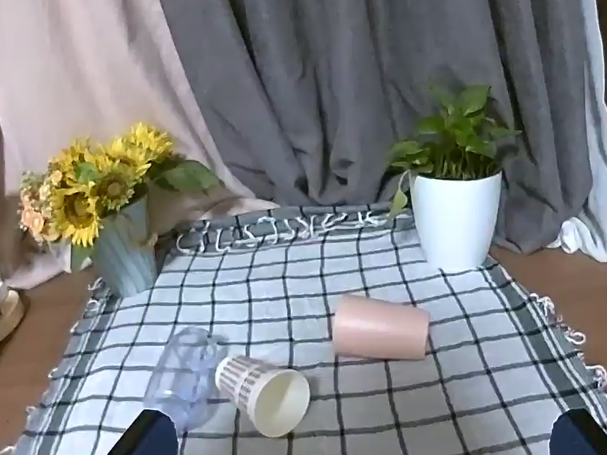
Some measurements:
Prompt: Image-space vertical direction needed to move the white plant pot at (454, 216) onto the pink cup: up or down?
Response: down

Prompt: Assess: is the pink cup narrow enough for a finger spread of 2 in? Reply YES or NO.
Response: NO

Prompt: Is the white plant pot at (454, 216) narrow enough to fit in the gripper, which opens to 3 in? Reply YES or NO.
Response: NO

Prompt: For the white plant pot at (454, 216) to end up at the sunflower vase, does it shift right or left?
Response: left

Prompt: With respect to the pink cup, does the sunflower vase appear down or up in the frame?
Response: up

Prompt: I need the pink cup at the sunflower vase. Do I move it left or right in the picture?
Response: left

